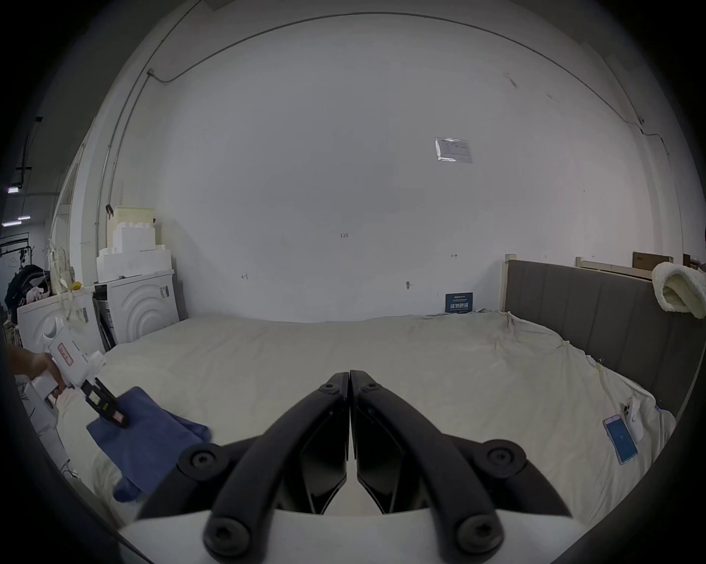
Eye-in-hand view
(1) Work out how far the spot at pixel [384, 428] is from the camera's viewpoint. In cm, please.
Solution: 6.3cm
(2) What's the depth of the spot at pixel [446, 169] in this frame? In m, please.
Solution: 1.012m
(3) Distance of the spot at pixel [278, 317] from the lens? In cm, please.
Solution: 122.0cm
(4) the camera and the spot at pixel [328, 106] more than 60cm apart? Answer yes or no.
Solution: Yes
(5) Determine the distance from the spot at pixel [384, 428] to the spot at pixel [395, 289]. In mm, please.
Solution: 1099mm
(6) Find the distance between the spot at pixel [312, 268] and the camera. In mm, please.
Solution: 1160mm
